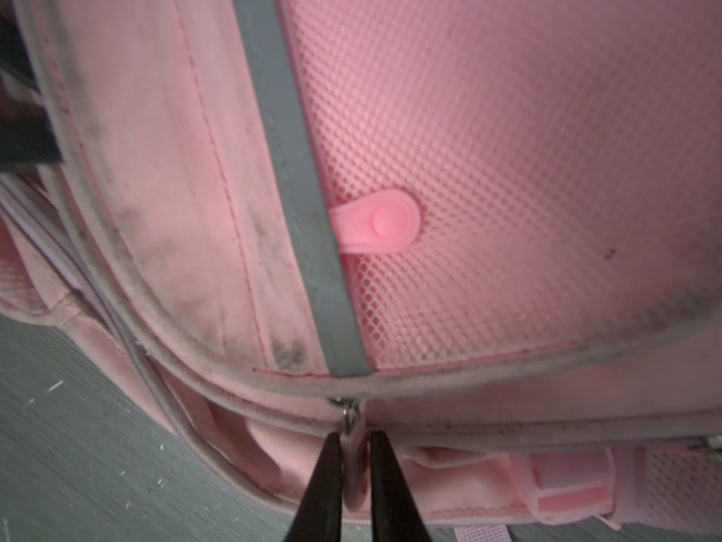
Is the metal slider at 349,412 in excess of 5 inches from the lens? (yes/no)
no
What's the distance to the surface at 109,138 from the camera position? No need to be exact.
about 3 inches
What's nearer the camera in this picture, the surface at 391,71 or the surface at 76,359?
the surface at 391,71
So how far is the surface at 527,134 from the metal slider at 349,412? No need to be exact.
about 3 inches
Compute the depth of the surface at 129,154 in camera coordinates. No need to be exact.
about 3 inches
